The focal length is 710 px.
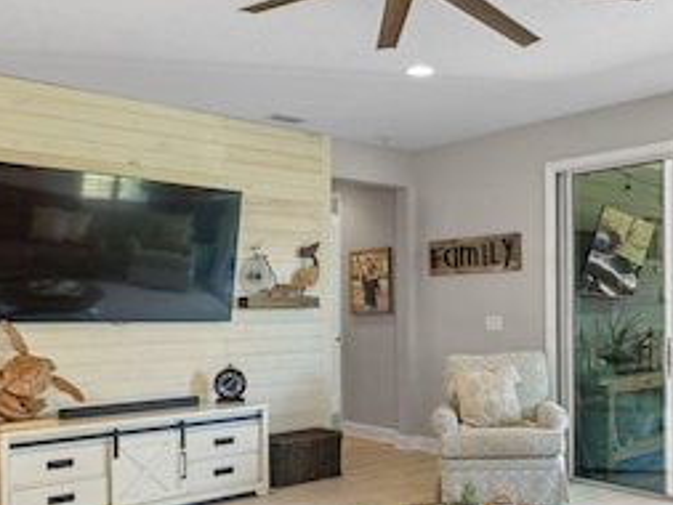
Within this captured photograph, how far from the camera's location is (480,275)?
5.84m

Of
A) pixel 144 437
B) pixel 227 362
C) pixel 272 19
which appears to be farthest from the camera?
pixel 227 362

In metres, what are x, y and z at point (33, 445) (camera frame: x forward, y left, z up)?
(4.26, 1.67, -1.11)

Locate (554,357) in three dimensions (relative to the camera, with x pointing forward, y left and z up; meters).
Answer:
(5.23, -1.69, -0.81)

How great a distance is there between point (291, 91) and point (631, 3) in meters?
2.31

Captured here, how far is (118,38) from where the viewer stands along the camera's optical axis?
13.2 ft

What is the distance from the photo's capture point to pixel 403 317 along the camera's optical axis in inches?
257

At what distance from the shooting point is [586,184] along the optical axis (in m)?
5.18

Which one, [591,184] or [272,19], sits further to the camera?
[591,184]

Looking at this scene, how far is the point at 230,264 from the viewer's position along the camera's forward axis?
5352 mm

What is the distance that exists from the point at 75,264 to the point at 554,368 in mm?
3393

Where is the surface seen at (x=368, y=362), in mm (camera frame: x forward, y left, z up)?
(6976, -355, -1102)

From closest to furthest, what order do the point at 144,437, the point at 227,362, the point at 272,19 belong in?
1. the point at 272,19
2. the point at 144,437
3. the point at 227,362

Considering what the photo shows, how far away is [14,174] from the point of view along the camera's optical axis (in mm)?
4604

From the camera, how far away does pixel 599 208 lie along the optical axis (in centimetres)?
508

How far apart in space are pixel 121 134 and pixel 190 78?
2.53 ft

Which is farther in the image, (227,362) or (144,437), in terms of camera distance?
(227,362)

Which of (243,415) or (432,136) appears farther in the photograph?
(432,136)

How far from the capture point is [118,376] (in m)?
5.01

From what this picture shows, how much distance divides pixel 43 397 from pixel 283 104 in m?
2.44

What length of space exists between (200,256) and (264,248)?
0.59 meters

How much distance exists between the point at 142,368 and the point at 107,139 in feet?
5.08

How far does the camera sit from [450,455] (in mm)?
4203
